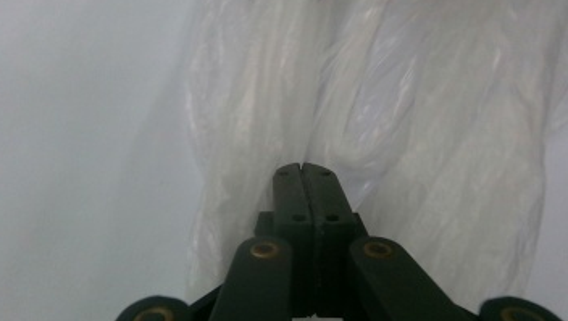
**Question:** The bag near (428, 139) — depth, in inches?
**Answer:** Depth: 4.6 in.

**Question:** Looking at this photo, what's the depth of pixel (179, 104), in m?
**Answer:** It's roughly 0.124 m from the lens.

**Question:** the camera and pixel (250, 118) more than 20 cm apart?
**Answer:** no

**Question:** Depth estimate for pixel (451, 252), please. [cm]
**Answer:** 10.2 cm, roughly.

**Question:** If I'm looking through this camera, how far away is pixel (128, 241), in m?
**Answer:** That's 0.117 m.

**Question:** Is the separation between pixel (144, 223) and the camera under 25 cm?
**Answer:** yes

